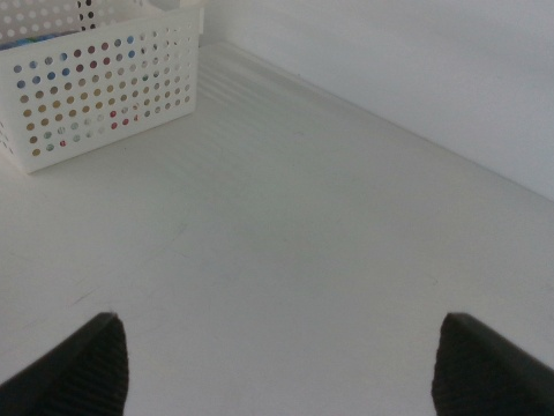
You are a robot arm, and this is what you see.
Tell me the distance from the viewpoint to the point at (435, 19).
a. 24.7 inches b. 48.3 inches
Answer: a. 24.7 inches
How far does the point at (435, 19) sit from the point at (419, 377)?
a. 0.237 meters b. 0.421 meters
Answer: b. 0.421 meters
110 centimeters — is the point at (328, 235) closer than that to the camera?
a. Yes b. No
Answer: a. Yes
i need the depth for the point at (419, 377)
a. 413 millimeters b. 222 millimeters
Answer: a. 413 millimeters
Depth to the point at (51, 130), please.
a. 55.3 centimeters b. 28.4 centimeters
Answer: a. 55.3 centimeters
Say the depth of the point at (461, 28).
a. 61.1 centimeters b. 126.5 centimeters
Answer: a. 61.1 centimeters
